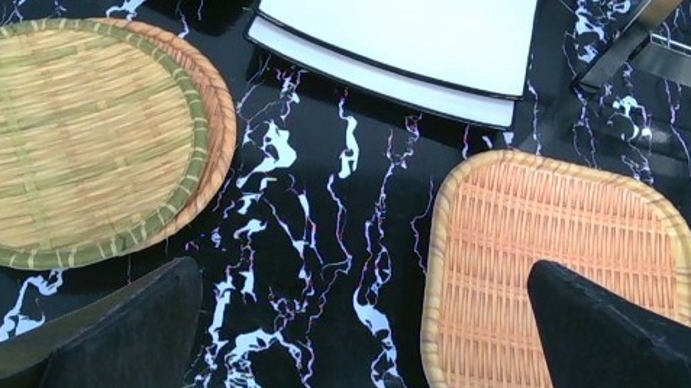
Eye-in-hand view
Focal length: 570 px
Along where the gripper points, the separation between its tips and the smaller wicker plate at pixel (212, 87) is 240 millimetres.
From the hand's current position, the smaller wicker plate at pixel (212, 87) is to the left.
